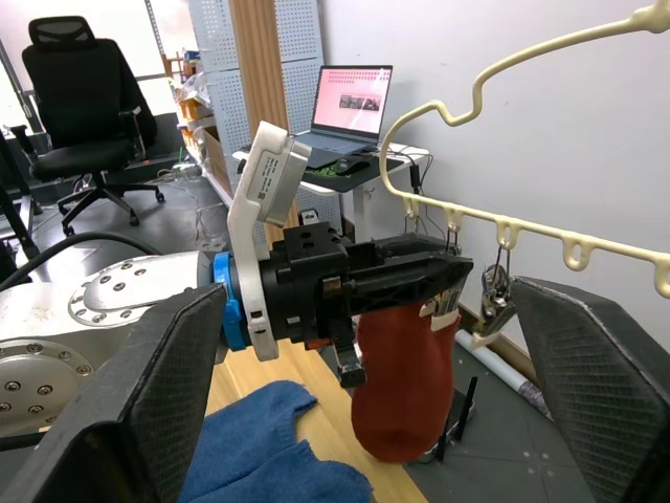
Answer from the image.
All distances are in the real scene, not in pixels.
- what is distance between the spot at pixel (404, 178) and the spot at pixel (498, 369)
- I'd say 68.0cm.
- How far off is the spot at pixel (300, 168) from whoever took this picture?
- Close to 19.9cm.
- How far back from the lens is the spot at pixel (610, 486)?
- Maybe 6.9cm.
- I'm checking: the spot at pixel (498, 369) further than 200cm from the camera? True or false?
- false
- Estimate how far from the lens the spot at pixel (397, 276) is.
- Around 21.9cm.
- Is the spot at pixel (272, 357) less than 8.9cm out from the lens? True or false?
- false
